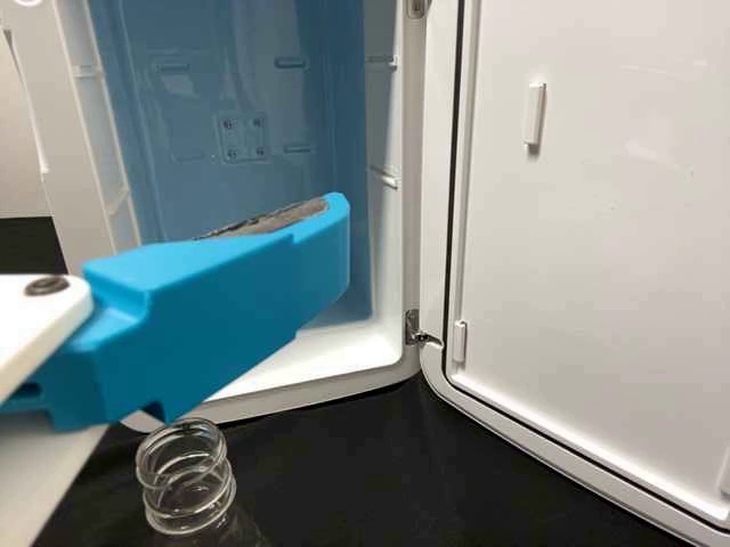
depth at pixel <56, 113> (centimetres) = 30.6
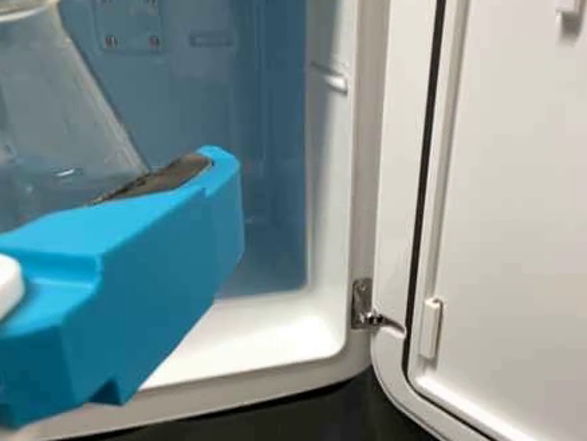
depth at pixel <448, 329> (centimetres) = 29.6
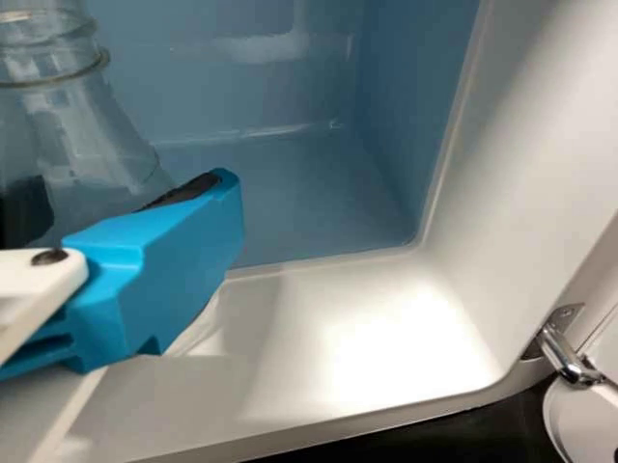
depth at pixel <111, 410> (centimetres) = 16.4
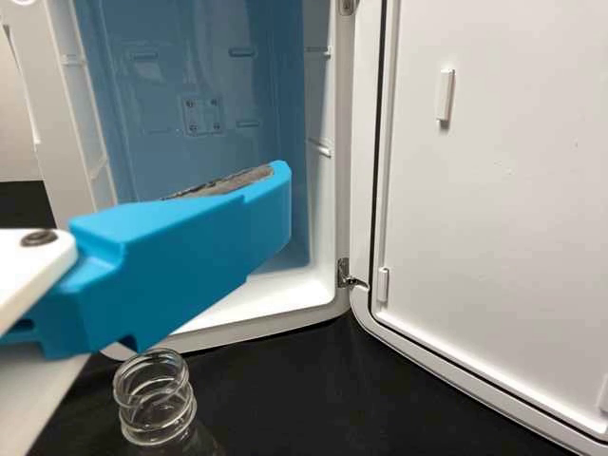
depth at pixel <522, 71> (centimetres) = 25.6
